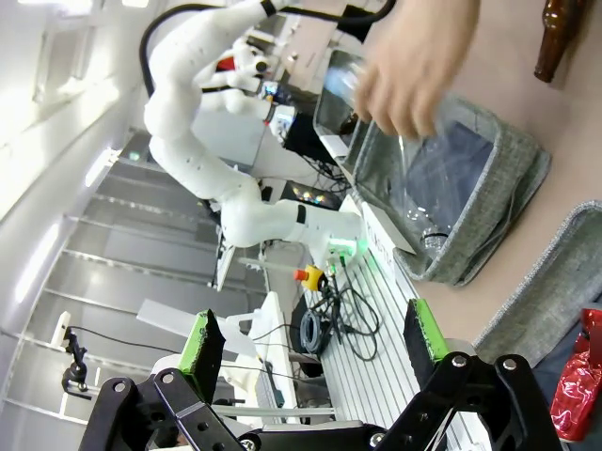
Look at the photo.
The red can near [578, 379] lies at roughly 208 mm from the camera.
The actual distance between the surface at [410, 264] and the red can near [578, 379] is close to 262 mm.
From the surface at [390, 160] to the surface at [395, 222] it is 125 mm.
Along the camera's viewing axis, the surface at [395, 222] is 556 mm out.
